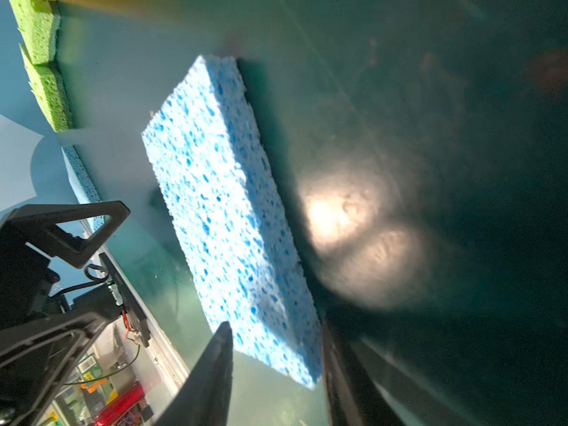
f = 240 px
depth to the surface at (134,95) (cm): 15.2
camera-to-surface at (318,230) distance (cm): 8.8
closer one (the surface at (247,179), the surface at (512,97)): surface at (512,97)
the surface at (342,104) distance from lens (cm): 6.7
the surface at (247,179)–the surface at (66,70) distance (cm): 31.2
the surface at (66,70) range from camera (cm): 24.5
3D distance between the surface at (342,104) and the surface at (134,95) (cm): 15.2
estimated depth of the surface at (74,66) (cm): 22.2
